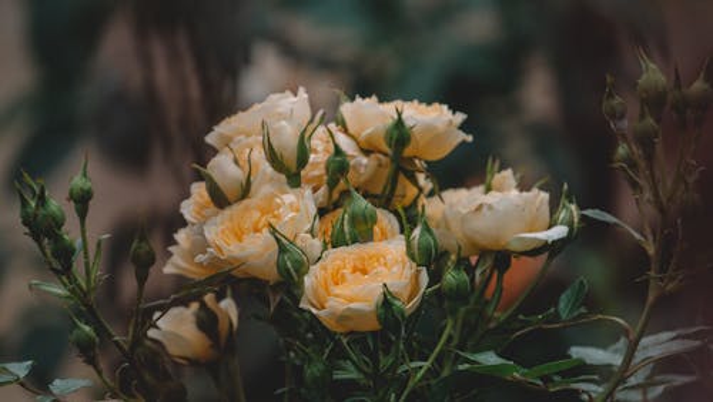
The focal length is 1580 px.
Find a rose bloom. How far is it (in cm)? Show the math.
Position in the image: (415, 117)
Edge pixels: (342, 116), (471, 137)
Size in the image = √((471 − 342)² + (137 − 116)²) = 131 px
True size ≈ 6.3 cm
Distance = focal length × true size / size in the image = 1580 × 6.3 / 131 = 76.0 cm
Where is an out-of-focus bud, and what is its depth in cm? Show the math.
Position in the image: (652, 86)
Edge pixels: (642, 50), (659, 120)
Size in the image = √((659 − 642)² + (120 − 50)²) = 72 px
True size ≈ 3.2 cm
Distance = focal length × true size / size in the image = 1580 × 3.2 / 72 = 70.2 cm
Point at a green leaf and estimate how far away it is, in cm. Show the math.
Position in the image: (612, 221)
Edge pixels: (583, 210), (645, 240)
Size in the image = √((645 − 583)² + (240 − 210)²) = 69 px
True size ≈ 3.3 cm
Distance = focal length × true size / size in the image = 1580 × 3.3 / 69 = 75.6 cm
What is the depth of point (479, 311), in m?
0.76
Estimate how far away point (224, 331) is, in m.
0.78
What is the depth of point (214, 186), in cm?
74.6
